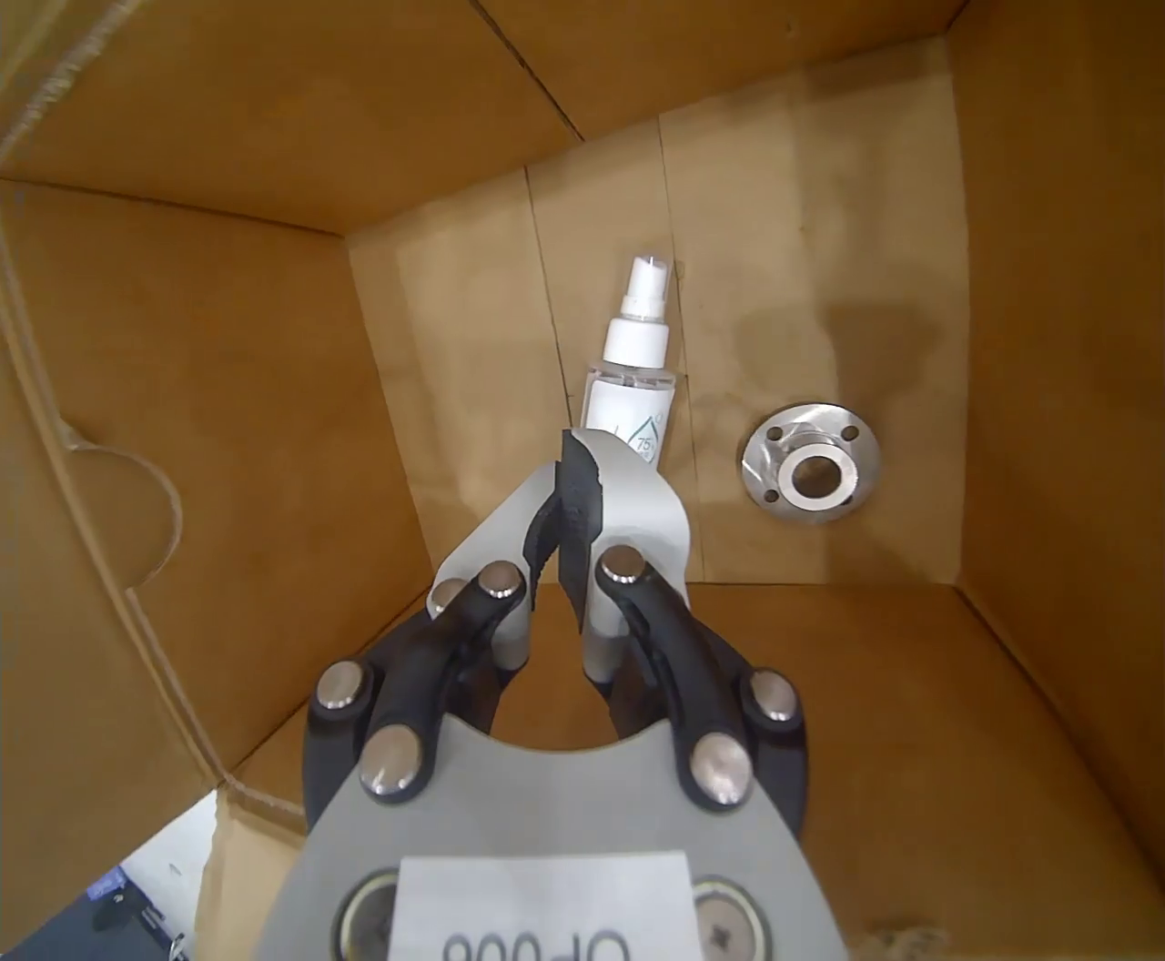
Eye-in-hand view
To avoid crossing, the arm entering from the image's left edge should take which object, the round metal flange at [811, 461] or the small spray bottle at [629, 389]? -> The small spray bottle.
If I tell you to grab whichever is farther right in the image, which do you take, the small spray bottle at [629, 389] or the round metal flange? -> The round metal flange.
